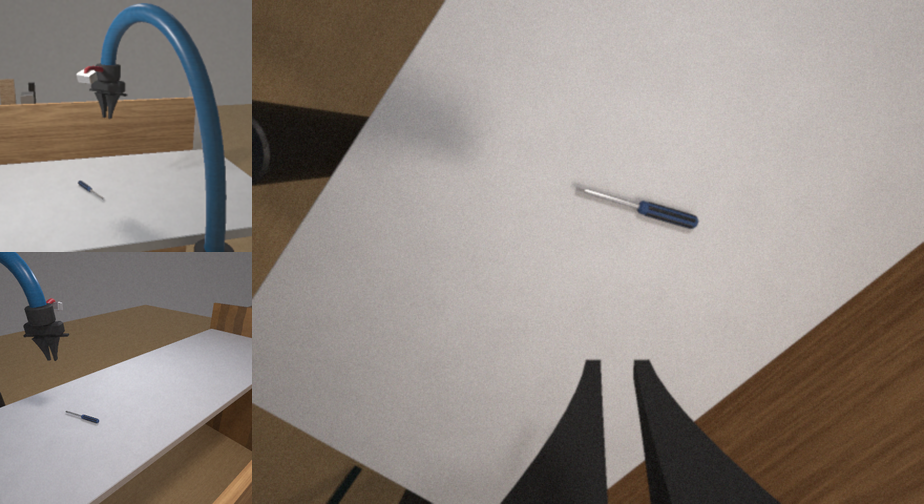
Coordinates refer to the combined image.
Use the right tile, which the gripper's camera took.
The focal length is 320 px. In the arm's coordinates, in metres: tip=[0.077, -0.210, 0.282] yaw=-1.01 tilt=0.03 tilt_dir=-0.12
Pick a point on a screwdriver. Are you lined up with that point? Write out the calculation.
Screwdriver: at (649, 209)
Going straight down, the gripper lands at: (597, 231)
Offset right in the picture ≈ 0.057 m
Offset up in the picture ≈ 0.028 m
Picture right, in the arm's axes = (cos(yaw), sin(yaw)) = (cos(-1.01), sin(-1.01)) = (0.532, -0.847)
Picture up, in the arm's axes = (-sin(yaw), cos(yaw)) = (0.847, 0.532)
Move = offset right * picture right + offset up * picture up = 0.057 * (0.532, -0.847) + 0.028 * (0.847, 0.532) = (0.054, -0.033) m
Target = tip + move = (0.077, -0.210) + (0.054, -0.033) = (0.131, -0.243) m
Distance to move = sqrt(0.054^2 + (-0.033)^2) = 0.063 m
Lined up (within 0.02 m)? 0.063 >= 0.02, so no
